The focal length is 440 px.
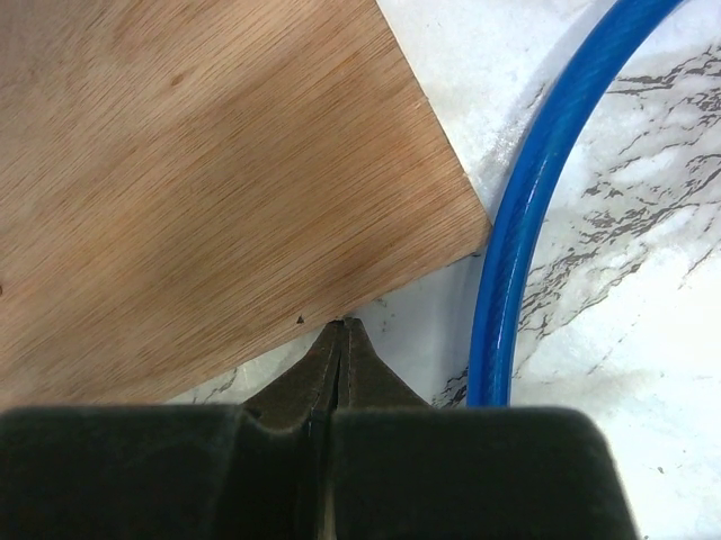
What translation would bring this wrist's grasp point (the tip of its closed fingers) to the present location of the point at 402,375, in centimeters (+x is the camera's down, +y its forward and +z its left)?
(1.6, 0.2, -1.9)

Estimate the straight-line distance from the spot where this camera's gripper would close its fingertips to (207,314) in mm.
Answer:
47

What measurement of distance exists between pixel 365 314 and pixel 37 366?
129mm

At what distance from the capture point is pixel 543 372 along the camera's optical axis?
0.141 m

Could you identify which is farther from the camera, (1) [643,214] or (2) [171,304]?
(2) [171,304]

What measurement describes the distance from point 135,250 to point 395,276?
9.1 centimetres

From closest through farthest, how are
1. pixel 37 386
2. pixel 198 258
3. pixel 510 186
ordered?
1. pixel 510 186
2. pixel 198 258
3. pixel 37 386

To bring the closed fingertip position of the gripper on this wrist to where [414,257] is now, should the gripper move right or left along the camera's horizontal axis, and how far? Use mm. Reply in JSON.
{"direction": "right", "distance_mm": 21}

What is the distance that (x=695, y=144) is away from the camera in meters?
0.124

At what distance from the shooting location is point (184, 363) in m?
0.154

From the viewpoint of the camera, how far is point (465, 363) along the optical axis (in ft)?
0.479

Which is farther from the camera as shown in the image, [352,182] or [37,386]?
[37,386]

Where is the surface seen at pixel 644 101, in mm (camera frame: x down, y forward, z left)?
(-49, 125, -81)

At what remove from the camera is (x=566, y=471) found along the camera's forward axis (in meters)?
0.031

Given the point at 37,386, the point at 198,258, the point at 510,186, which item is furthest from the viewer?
the point at 37,386

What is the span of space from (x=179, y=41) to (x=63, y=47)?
0.045 meters

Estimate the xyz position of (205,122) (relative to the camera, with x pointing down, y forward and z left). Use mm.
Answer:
(-48, 141, 51)

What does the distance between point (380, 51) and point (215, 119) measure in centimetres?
5.6

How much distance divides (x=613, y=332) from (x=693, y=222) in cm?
3.9

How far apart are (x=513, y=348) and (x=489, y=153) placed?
59 mm

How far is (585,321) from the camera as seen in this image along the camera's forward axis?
0.447 ft

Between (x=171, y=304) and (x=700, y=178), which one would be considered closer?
(x=700, y=178)

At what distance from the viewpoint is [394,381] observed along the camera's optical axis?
9.2 centimetres

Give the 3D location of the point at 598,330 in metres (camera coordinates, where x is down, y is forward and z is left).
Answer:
(0.018, 0.136, -0.073)

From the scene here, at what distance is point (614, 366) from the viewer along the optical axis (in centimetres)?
13.6

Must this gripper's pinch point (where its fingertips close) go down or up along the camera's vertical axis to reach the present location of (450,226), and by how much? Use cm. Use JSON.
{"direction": "up", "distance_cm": 3.3}

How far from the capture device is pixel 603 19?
0.114 meters
